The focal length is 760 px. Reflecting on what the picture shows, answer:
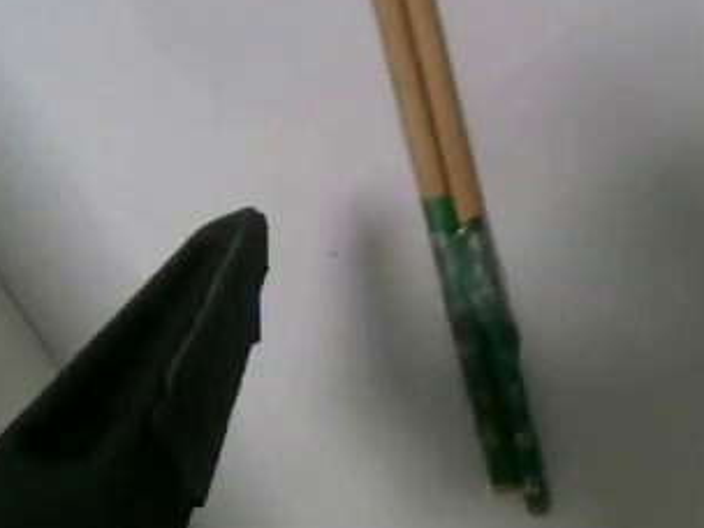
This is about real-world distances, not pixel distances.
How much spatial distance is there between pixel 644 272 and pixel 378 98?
3.09 inches

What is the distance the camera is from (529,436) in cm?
18.3

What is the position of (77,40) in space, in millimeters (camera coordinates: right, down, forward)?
(-65, -54, 197)

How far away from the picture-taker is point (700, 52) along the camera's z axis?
17.1cm

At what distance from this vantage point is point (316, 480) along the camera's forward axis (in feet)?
0.664

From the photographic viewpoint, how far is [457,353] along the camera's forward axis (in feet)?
0.610

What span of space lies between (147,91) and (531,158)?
0.310ft

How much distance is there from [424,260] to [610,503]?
0.261 feet

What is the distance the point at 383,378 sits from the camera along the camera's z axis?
19.4 centimetres

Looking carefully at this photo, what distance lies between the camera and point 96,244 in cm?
20.4

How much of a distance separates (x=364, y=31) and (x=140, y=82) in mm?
56

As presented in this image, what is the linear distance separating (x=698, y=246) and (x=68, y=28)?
16.2 cm

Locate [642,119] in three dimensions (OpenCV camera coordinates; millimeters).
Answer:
(71, -36, 176)

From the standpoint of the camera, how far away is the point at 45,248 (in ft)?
0.679

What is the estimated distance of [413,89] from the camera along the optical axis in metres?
0.180

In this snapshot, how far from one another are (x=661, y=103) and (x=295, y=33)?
0.296 ft

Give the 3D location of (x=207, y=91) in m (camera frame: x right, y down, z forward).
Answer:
(-0.034, -0.042, 0.193)

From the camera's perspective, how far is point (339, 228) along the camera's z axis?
19.1 cm
